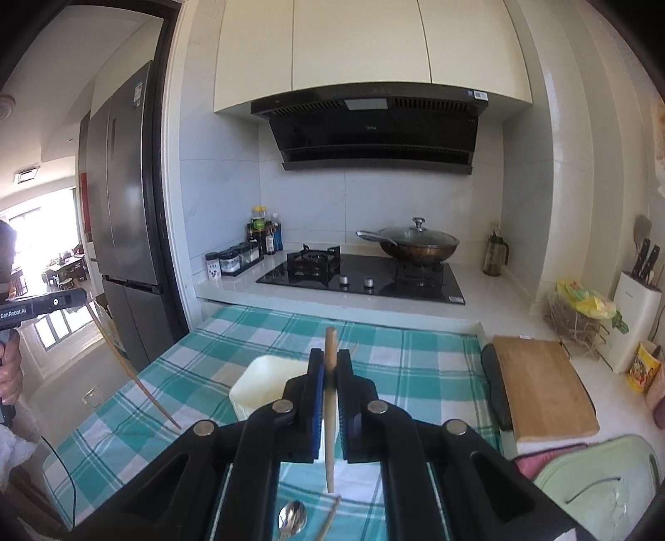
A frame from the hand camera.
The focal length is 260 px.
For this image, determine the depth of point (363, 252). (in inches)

Approximately 49.6 inches.

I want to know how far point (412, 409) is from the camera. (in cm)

Approximately 45.3 centimeters.

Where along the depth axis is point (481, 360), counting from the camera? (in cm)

Approximately 53.5 centimeters.

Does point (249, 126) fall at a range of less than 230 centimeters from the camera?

Yes.

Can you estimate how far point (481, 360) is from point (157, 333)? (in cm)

Approximately 135.5 centimeters.

